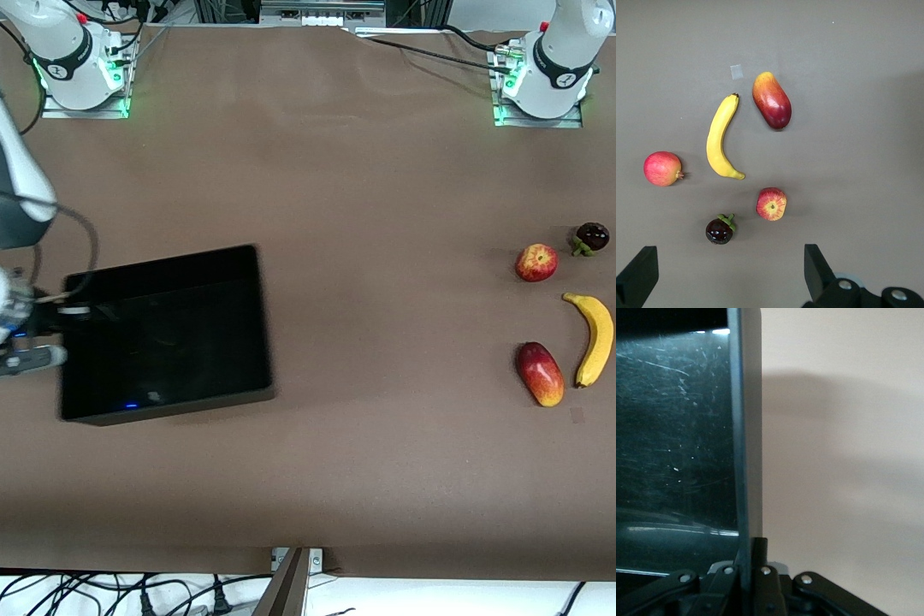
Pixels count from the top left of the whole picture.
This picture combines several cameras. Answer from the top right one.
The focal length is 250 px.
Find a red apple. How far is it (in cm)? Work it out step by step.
Position in the image: (771, 204)
Endpoints: (767, 219), (775, 188)
Size in the image = √((775 − 767)² + (219 − 188)²) = 32 px
Actual size ≈ 6.8 cm
Distance from the camera = focal length × actual size / size in the image = 250 × 6.8 / 32 = 53.1 cm
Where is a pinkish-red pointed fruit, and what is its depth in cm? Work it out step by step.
Position in the image: (663, 168)
Endpoints: (644, 173), (681, 164)
Size in the image = √((681 − 644)² + (173 − 164)²) = 38 px
Actual size ≈ 7.8 cm
Distance from the camera = focal length × actual size / size in the image = 250 × 7.8 / 38 = 51.3 cm
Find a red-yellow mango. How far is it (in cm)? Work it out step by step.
Position in the image: (772, 100)
Endpoints: (757, 77), (786, 125)
Size in the image = √((786 − 757)² + (125 − 77)²) = 56 px
Actual size ≈ 11.6 cm
Distance from the camera = focal length × actual size / size in the image = 250 × 11.6 / 56 = 51.8 cm
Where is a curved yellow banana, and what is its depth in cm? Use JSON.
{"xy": [721, 137], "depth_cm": 54.5}
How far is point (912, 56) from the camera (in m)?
0.522
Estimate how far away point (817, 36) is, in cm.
52.7
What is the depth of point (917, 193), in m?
0.561
